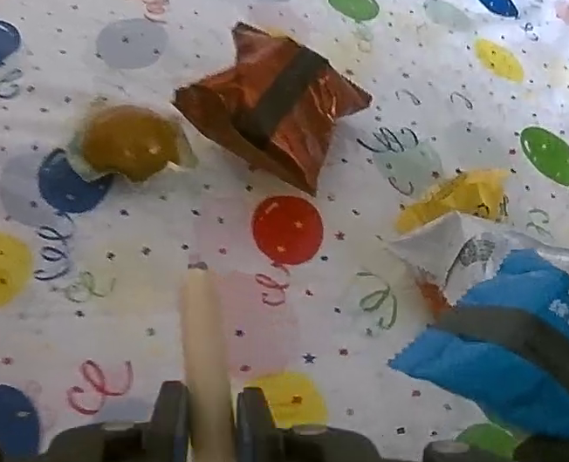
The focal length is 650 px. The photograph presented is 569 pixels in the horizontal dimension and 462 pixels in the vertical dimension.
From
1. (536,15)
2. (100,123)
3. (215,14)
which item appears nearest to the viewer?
(100,123)

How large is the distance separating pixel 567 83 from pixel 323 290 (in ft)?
0.938

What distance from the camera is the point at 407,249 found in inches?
11.31

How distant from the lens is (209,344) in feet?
0.475

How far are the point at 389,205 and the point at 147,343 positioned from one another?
0.145 m

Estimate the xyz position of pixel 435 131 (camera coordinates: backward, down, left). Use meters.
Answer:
(-0.377, -0.059, -0.090)

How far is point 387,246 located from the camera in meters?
0.314

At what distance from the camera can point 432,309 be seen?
0.974 ft

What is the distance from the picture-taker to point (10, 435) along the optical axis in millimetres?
220

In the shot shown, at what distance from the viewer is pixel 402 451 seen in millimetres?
251

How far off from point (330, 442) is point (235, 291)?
0.182 meters

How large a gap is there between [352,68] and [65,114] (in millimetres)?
178

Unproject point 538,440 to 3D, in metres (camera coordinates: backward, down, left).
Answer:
(-0.129, 0.045, -0.056)

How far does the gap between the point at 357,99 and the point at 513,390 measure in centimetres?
24.2

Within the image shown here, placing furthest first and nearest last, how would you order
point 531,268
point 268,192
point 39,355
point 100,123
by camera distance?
point 268,192 > point 100,123 > point 39,355 > point 531,268

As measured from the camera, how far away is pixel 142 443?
4.10 inches

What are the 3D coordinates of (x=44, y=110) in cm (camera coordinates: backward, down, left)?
(-32.3, -6.5, 12.5)

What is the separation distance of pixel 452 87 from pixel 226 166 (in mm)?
173

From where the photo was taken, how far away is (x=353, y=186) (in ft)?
1.097

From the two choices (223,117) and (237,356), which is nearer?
(237,356)

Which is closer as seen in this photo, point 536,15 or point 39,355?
point 39,355

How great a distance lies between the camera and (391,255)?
0.311 meters
